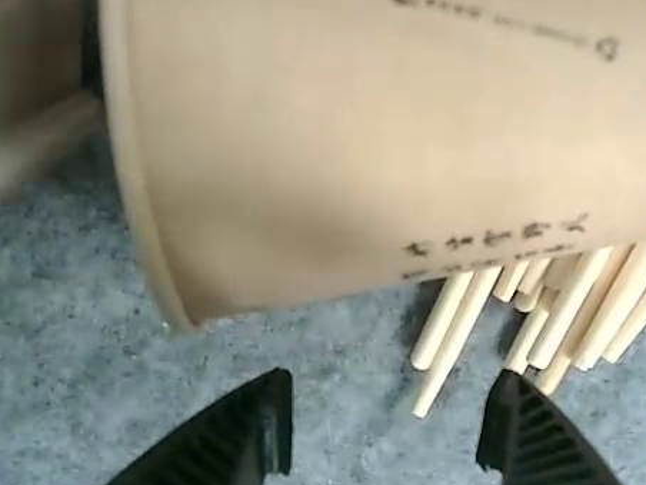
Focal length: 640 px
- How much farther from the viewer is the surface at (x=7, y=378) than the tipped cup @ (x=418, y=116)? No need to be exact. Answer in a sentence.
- From the viewpoint, the surface at (x=7, y=378) is farther than the tipped cup @ (x=418, y=116) by approximately 77 mm.
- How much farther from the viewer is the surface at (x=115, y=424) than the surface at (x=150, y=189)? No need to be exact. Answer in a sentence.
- From the viewpoint, the surface at (x=115, y=424) is farther than the surface at (x=150, y=189) by approximately 84 mm.
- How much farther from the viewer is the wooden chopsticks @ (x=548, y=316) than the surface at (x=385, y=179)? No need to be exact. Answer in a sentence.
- From the viewpoint, the wooden chopsticks @ (x=548, y=316) is farther than the surface at (x=385, y=179) by approximately 72 mm.
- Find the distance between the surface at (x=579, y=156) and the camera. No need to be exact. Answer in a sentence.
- Seen from the camera, the surface at (x=579, y=156) lies at a depth of 100 mm.
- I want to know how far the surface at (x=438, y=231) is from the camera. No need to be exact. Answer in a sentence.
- From the lens, the surface at (x=438, y=231) is about 101 mm away.
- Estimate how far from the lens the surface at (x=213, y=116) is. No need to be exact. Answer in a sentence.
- The distance between the lens and the surface at (x=213, y=116) is 87 mm.
